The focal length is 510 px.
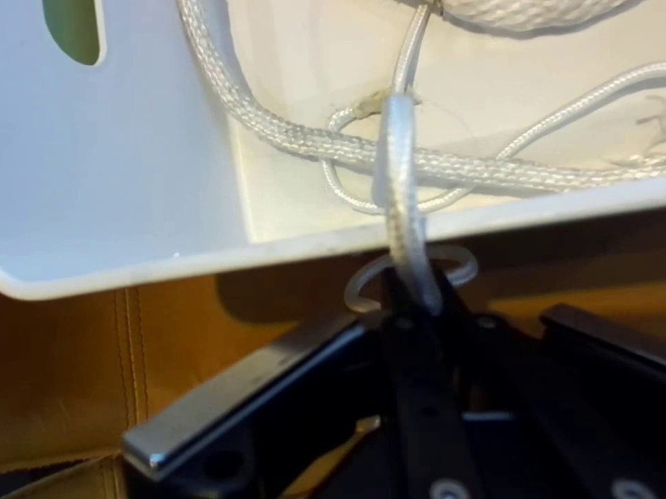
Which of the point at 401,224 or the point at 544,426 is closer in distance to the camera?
the point at 544,426

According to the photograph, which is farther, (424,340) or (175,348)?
(175,348)

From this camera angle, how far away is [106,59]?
0.215m

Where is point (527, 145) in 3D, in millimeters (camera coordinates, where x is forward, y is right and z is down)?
(258, 98, -52)

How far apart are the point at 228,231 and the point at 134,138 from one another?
7.5cm

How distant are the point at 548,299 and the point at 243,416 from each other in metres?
0.202

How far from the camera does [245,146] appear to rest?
0.306m

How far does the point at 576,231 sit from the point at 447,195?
6.5 centimetres

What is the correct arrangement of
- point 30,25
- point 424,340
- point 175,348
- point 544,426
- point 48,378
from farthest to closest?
point 175,348
point 48,378
point 30,25
point 424,340
point 544,426

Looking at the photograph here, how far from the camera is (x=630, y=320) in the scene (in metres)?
0.241

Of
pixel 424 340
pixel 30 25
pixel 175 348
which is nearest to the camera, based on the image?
pixel 424 340

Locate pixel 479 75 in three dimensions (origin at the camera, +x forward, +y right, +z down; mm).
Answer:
(268, 77, -91)

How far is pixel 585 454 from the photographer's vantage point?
0.076 metres

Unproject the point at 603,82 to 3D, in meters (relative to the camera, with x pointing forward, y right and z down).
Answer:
(0.244, 0.129, -0.080)

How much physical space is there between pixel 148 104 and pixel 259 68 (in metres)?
0.095

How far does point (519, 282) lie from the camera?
0.259m

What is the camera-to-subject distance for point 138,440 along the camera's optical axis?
0.086 meters

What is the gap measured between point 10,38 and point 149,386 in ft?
0.616

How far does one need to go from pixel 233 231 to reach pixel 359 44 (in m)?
0.129

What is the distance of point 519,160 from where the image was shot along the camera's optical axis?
255 millimetres

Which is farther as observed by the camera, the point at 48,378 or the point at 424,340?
the point at 48,378

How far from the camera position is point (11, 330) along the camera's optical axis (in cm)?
24.3

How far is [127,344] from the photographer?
0.937 feet
